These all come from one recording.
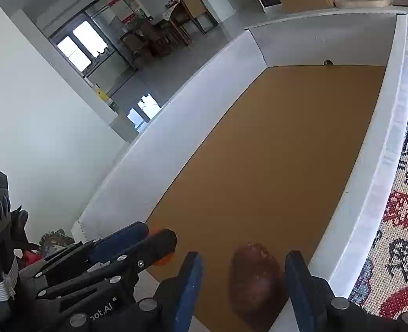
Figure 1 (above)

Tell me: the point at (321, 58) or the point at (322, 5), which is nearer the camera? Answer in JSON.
{"value": "point at (321, 58)"}
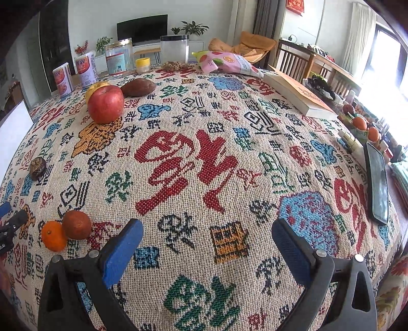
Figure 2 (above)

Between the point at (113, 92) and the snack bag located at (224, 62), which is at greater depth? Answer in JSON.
{"value": "snack bag located at (224, 62)"}
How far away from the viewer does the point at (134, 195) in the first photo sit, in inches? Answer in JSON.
{"value_in": 13.6}
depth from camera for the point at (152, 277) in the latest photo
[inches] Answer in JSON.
{"value_in": 4.1}
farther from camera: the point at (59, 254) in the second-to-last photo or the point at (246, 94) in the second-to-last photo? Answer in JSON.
{"value": "point at (246, 94) in the second-to-last photo"}
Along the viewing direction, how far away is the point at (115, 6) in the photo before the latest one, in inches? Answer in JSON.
{"value_in": 164.9}
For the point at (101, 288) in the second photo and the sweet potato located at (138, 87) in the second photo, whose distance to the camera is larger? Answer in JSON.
{"value": "sweet potato located at (138, 87) in the second photo"}
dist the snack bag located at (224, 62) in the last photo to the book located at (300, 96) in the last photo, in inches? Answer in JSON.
{"value_in": 8.8}
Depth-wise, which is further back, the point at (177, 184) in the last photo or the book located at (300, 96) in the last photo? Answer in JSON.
{"value": "book located at (300, 96) in the last photo"}
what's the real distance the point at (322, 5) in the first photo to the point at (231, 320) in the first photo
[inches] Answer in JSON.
{"value_in": 111.4}
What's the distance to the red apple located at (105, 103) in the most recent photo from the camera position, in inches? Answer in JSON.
{"value_in": 7.2}
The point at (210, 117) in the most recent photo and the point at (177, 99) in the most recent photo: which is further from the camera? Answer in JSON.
{"value": "point at (177, 99) in the most recent photo"}
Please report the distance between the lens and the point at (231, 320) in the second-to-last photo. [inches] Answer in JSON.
{"value_in": 7.6}
